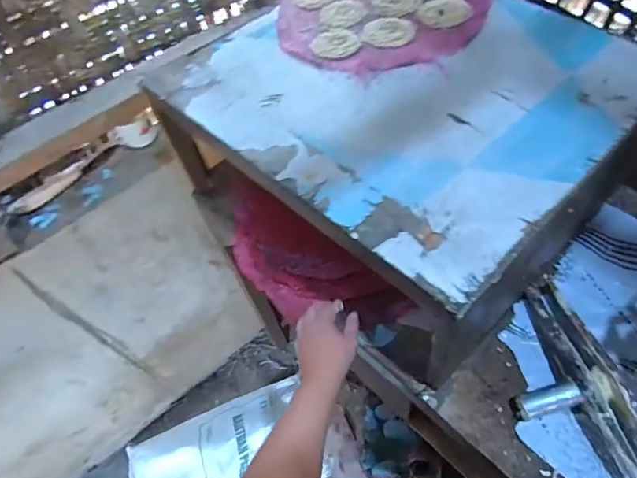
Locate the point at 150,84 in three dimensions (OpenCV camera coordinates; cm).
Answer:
(-24.2, -22.3, 71.7)

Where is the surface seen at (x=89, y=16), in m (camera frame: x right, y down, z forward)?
(-0.400, -0.390, 0.881)

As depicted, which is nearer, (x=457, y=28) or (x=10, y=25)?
(x=457, y=28)

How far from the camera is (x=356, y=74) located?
68.6 centimetres

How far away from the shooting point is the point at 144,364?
4.025 ft

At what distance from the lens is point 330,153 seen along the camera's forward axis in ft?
1.954

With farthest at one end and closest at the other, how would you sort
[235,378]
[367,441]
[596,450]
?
[235,378], [367,441], [596,450]

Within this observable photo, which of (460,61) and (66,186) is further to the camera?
(66,186)

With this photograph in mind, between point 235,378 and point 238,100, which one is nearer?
point 238,100

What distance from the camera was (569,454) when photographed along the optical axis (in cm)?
55.1

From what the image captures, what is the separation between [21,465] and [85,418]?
0.519ft

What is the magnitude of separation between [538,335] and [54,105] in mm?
928

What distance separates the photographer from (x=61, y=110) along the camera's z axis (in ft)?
2.935

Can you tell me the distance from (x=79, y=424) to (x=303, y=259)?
0.855 metres

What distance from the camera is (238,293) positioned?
1.321 meters

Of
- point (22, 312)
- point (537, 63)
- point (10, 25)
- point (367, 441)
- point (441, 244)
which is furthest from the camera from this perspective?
point (367, 441)

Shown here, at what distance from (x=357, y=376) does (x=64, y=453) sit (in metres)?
0.800

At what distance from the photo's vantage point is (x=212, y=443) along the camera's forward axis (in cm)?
130.8

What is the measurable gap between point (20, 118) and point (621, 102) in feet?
3.151

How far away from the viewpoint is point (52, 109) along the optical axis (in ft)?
2.940

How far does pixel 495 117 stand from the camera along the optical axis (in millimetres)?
593

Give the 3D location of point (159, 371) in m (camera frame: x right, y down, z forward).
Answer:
(-0.431, 0.369, 1.276)

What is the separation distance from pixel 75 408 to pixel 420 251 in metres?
1.052
